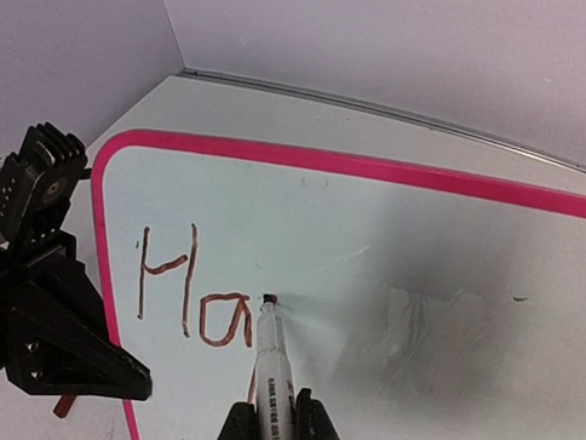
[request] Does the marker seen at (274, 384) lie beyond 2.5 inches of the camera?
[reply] Yes.
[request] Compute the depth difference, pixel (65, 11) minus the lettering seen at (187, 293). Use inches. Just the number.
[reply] 14.0
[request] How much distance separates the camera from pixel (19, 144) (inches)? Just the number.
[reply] 20.6
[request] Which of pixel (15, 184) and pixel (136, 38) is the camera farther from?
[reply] pixel (136, 38)
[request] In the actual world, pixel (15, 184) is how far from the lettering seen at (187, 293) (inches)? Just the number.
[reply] 3.5
